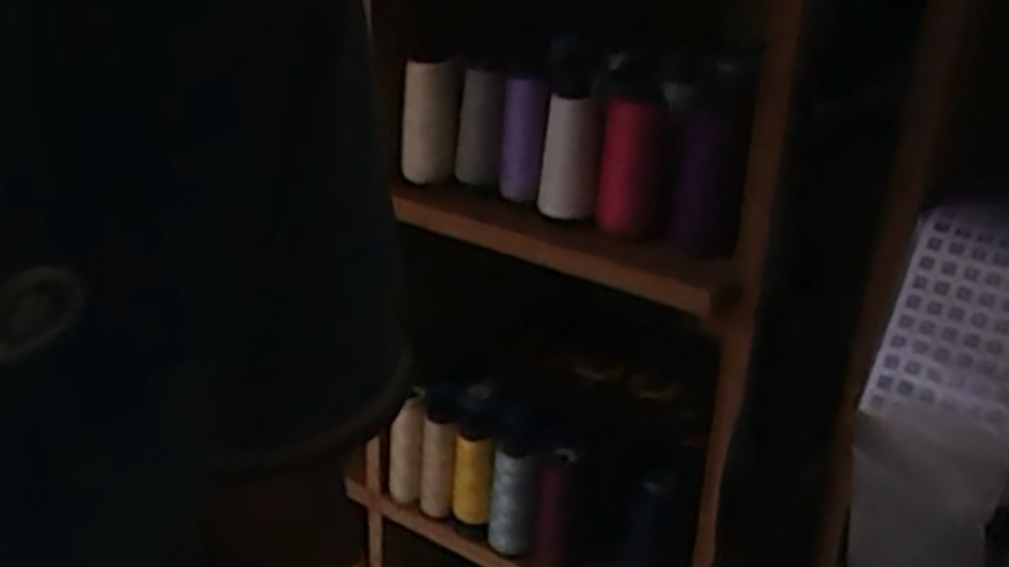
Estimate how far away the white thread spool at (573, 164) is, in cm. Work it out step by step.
Endpoints: (577, 98), (563, 219)
Real size ~ 9.4 cm
Apparent size = sqrt((577 - 563)**2 + (219 - 98)**2) = 122 px
Focal length ~ 1010 px
Distance from the camera = focal length * real size / apparent size = 1010 * 9.4 / 122 = 77.8 cm
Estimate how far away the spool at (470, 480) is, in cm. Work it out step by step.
Endpoints: (476, 440), (470, 525)
Real size ~ 7.7 cm
Apparent size = sqrt((476 - 470)**2 + (525 - 440)**2) = 85 px
Distance from the camera = focal length * real size / apparent size = 1010 * 7.7 / 85 = 91.5 cm
